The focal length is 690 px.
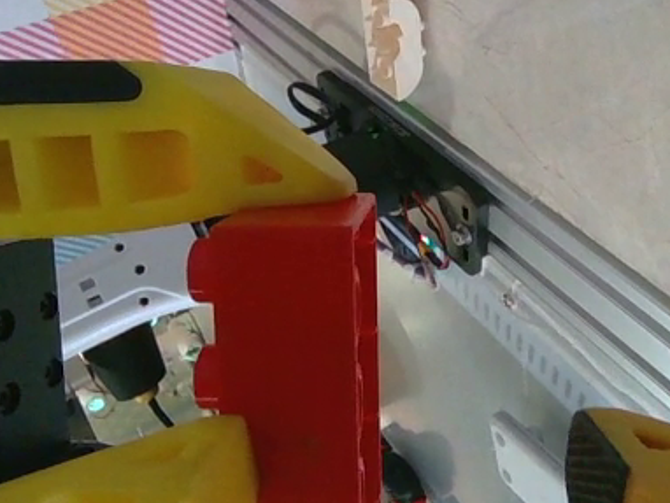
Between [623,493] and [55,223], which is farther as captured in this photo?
[55,223]

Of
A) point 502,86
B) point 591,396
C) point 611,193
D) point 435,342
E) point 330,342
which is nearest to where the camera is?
point 330,342

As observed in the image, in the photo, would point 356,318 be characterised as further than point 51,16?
No

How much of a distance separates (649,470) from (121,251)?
381 mm

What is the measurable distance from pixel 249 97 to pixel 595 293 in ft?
0.928

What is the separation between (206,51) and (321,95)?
23.6 centimetres

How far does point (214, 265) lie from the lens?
0.309 feet

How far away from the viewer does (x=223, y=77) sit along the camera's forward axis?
108mm

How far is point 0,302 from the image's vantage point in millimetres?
148

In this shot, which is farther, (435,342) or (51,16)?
(51,16)

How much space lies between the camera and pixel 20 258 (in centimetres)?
15.3

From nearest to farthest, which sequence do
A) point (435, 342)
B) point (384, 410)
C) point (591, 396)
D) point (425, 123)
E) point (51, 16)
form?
1. point (591, 396)
2. point (425, 123)
3. point (435, 342)
4. point (51, 16)
5. point (384, 410)

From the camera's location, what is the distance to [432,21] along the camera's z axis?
14.51 inches

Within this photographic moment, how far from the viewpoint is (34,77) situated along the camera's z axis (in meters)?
0.098

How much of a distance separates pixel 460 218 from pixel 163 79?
1.098 feet

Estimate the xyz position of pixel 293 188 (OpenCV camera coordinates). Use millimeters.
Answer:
(-6, -10, 107)

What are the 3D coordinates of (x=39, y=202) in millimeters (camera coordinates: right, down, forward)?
(-42, -7, 102)

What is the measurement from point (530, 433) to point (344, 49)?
0.954 feet

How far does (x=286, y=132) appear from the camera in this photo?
0.362 ft

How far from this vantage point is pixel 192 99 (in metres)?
0.102

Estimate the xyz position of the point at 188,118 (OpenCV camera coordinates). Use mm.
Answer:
(-21, -20, 103)

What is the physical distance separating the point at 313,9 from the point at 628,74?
0.299 meters

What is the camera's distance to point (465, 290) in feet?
1.572
